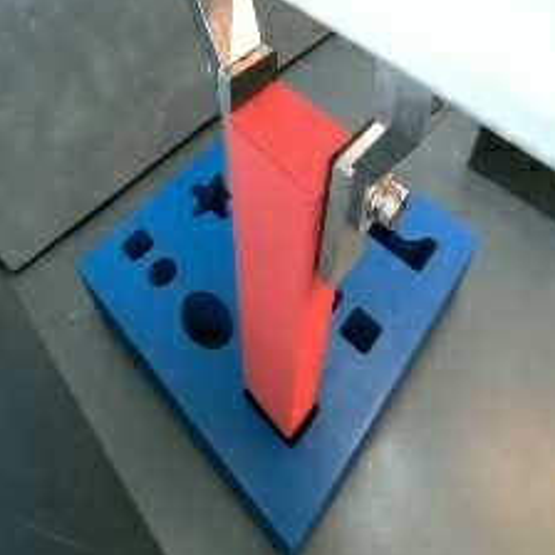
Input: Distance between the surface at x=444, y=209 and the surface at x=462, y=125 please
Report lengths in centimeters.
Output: 11.7 cm
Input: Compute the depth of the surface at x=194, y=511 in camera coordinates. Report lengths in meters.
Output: 0.257 m
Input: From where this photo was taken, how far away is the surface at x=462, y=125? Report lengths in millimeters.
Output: 462 mm
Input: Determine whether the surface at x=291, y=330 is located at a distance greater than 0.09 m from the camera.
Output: Yes
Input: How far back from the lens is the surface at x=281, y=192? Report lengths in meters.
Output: 0.127 m
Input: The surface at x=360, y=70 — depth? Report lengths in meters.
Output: 0.523 m
